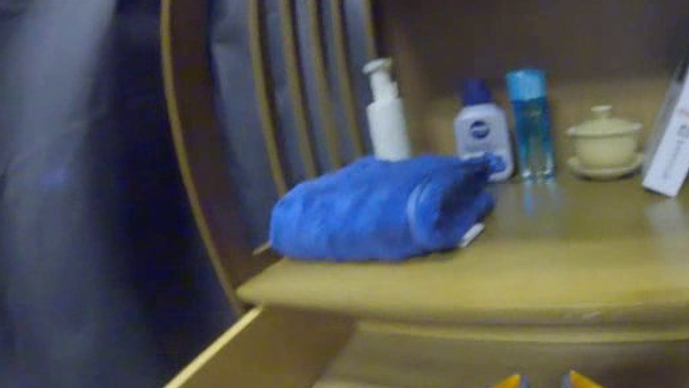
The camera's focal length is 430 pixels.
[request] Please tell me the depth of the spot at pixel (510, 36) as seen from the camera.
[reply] 49cm.
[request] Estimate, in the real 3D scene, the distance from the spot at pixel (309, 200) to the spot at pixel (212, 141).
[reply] 10cm.
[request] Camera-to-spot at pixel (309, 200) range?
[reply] 37cm.
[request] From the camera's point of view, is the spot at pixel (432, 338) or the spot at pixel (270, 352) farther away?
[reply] The spot at pixel (432, 338).
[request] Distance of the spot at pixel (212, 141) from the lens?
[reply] 35cm.
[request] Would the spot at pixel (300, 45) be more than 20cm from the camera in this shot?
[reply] Yep.
